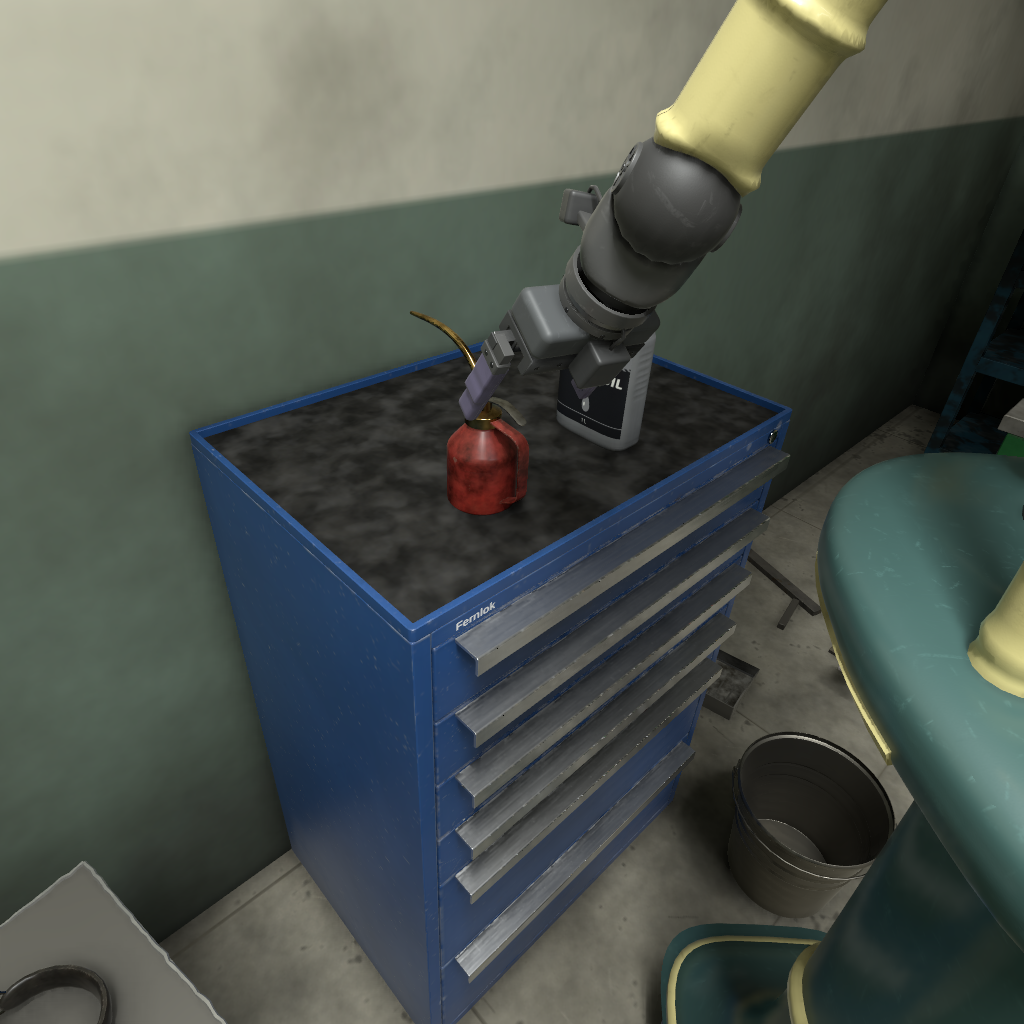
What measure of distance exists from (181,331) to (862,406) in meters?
2.665

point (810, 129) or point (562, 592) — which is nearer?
point (562, 592)

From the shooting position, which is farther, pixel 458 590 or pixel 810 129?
pixel 810 129

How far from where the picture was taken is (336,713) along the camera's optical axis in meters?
0.859

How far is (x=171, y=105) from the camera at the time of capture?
2.329ft

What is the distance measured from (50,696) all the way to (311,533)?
0.479 m

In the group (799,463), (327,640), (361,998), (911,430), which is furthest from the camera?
(911,430)

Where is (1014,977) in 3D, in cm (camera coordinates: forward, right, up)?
(40.1, 28.7, -26.6)

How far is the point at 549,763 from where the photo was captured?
3.059 ft

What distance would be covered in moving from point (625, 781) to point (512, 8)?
1.207 meters

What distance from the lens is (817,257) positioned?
6.238 ft

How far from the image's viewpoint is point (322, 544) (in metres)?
0.703

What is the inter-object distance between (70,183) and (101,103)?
8.1 centimetres

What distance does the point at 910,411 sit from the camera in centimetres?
325.4

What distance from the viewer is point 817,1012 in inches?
24.80

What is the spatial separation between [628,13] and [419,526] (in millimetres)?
880

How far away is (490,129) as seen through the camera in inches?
38.91

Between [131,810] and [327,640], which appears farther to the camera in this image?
[131,810]

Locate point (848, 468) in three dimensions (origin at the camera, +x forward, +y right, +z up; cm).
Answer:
(280.0, 134.3, 17.4)

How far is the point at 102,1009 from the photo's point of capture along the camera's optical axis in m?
0.690

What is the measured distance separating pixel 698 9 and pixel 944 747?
1.256 metres

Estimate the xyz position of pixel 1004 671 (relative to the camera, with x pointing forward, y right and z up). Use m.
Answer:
(0.369, 0.259, -0.084)

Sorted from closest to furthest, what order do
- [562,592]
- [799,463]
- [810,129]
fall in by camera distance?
[562,592]
[810,129]
[799,463]
